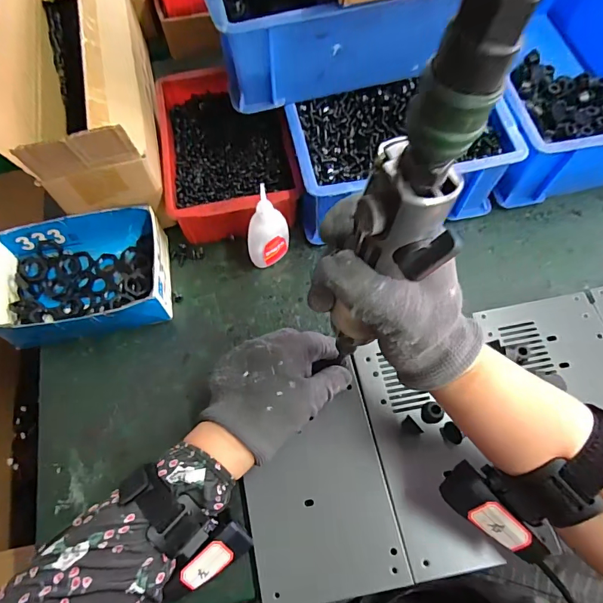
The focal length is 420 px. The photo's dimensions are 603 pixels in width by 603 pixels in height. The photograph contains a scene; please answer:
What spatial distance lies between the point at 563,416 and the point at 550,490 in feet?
0.14

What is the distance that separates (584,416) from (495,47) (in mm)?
219

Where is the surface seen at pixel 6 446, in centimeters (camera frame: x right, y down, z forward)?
(-48.7, 23.9, 63.7)

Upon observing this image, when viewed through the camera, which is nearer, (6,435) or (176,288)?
(176,288)

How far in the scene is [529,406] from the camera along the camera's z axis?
0.25 m

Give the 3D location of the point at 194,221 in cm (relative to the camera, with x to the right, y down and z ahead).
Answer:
(-10.7, -7.7, 41.5)

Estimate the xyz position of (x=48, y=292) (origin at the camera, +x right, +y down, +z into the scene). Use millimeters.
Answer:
(-264, -7, 421)

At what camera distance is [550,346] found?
39.4 centimetres

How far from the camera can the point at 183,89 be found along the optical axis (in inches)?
19.55

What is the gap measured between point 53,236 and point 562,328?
0.50 meters

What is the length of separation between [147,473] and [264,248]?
0.23 m

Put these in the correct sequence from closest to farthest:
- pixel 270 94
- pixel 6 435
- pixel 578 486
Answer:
pixel 578 486 → pixel 270 94 → pixel 6 435

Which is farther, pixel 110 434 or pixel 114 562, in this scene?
pixel 110 434

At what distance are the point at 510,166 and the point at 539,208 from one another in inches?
3.36

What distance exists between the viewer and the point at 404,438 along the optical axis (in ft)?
1.16

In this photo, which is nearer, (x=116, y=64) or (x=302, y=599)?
(x=302, y=599)

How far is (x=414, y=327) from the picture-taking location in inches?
8.84

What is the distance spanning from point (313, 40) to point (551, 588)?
1.999 ft

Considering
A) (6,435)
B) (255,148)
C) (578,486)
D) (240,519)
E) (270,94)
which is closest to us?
(578,486)

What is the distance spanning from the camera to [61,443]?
359 mm

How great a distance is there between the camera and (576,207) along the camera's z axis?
477mm

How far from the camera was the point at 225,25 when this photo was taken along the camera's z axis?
1.147ft

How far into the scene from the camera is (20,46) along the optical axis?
41.8cm
